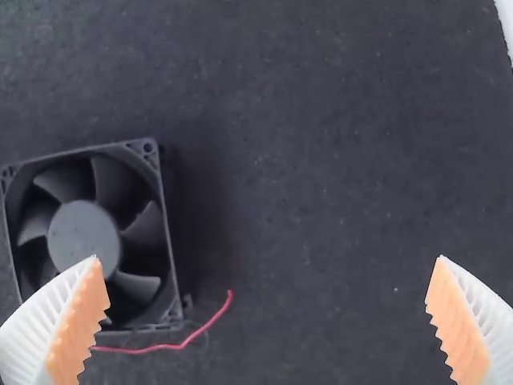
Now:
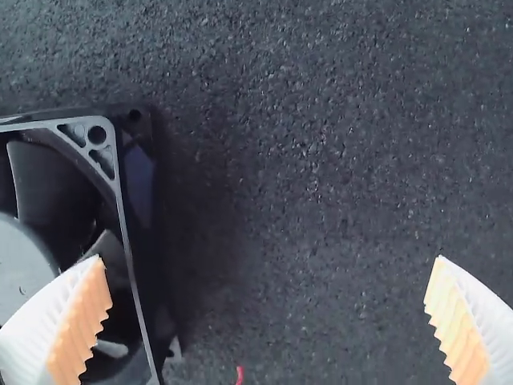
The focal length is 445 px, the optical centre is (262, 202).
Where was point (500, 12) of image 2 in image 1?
[367, 63]
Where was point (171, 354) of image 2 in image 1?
[185, 304]
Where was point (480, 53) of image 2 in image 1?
[355, 91]
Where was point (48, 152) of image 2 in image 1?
[116, 163]
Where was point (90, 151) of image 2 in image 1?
[144, 156]
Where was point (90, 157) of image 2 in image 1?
[144, 159]
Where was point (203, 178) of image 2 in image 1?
[201, 184]
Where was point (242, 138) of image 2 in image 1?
[221, 159]
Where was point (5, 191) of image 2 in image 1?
[85, 189]
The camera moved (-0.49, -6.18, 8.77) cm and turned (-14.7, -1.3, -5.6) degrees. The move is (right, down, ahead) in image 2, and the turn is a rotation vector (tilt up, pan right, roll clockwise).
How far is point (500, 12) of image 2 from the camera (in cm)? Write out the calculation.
Match in image 1: (367, 63)
Lens distortion: too large to triangulate
Depth by eye ≈ 10.8 cm
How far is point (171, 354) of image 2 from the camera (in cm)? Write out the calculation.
Match in image 1: (185, 304)
Lens distortion: too large to triangulate
Depth by eye ≈ 14.5 cm
